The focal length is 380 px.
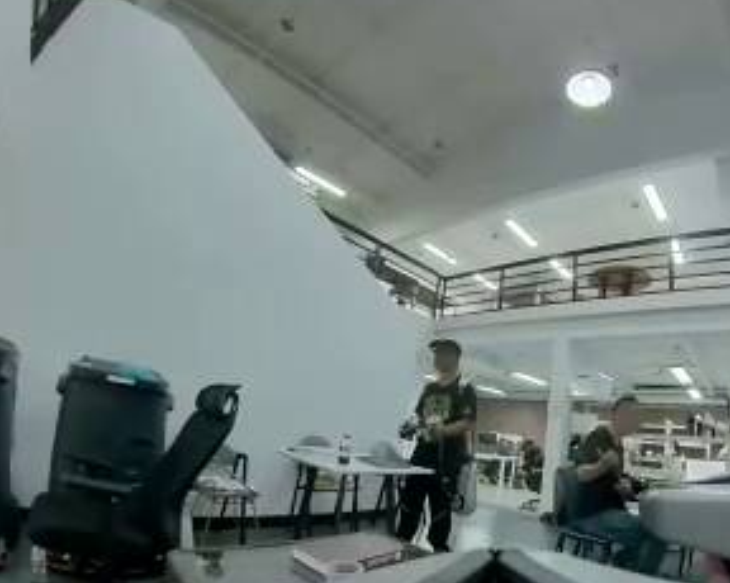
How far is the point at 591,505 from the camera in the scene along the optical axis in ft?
6.004

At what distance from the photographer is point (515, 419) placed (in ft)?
22.999

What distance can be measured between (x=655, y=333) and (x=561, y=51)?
3995 mm

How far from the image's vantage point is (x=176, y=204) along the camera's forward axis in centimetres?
282.1

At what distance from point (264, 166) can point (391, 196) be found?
551.8 centimetres

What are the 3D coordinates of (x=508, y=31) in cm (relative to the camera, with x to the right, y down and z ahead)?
(165.9, -356.3, 456.5)

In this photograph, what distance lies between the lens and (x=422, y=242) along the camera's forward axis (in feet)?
30.100

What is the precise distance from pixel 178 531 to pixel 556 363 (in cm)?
428.9

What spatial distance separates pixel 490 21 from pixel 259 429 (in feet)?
17.759

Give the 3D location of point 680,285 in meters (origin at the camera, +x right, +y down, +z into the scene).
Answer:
(4.053, -0.259, 3.949)

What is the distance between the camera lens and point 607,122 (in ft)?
16.011

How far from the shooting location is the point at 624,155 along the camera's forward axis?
4682 mm

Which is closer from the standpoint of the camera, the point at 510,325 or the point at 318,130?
the point at 510,325

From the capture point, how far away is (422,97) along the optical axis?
20.261ft

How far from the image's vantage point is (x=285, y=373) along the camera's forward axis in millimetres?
3163

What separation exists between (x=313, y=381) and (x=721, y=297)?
419.9 cm

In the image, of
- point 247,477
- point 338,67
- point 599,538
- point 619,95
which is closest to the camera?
point 599,538

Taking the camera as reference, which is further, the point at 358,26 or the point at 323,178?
the point at 323,178

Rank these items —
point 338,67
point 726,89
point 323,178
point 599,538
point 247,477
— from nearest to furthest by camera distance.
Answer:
point 599,538 < point 247,477 < point 726,89 < point 338,67 < point 323,178

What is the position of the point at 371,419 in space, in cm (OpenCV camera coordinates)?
(2.7, 123.1, 362.9)

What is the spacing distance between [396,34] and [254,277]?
4.239 meters

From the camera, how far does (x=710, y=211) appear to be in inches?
200.03

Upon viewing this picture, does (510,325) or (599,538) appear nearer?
(599,538)
